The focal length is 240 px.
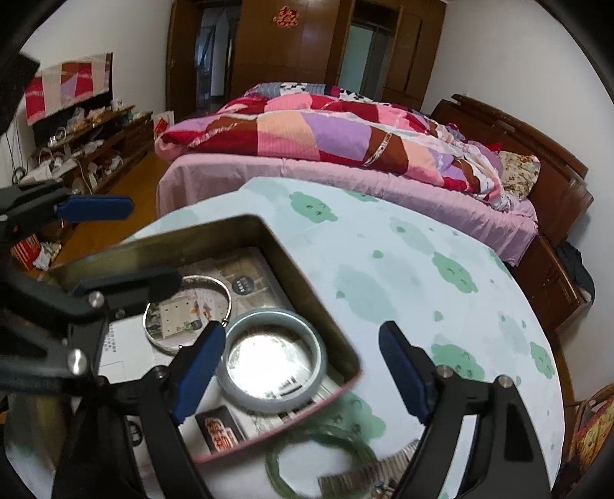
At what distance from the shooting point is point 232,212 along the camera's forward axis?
248mm

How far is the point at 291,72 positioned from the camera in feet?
7.382

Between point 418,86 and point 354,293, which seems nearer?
point 354,293

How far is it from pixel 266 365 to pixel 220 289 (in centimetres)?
7.1

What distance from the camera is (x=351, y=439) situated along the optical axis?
11.2 centimetres

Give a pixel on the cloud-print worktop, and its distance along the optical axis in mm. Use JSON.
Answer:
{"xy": [422, 268], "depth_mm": 233}

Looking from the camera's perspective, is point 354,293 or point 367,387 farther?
point 354,293

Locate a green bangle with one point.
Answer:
(322, 460)

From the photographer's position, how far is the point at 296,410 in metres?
0.122

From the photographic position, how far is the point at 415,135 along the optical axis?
89.6cm

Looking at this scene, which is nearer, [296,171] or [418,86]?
[296,171]

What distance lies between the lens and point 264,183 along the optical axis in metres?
0.302

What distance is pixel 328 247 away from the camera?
0.770ft

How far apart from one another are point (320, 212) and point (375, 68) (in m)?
3.546

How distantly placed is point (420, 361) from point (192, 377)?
0.285 ft

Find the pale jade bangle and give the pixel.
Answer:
(272, 363)

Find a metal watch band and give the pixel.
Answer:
(368, 478)

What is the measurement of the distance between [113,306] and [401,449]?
186mm

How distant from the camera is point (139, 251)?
14.8 cm

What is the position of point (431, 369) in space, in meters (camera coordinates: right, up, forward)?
(0.050, -0.040, 0.072)

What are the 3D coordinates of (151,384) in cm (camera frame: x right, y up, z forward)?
(-5.1, -4.2, 6.1)
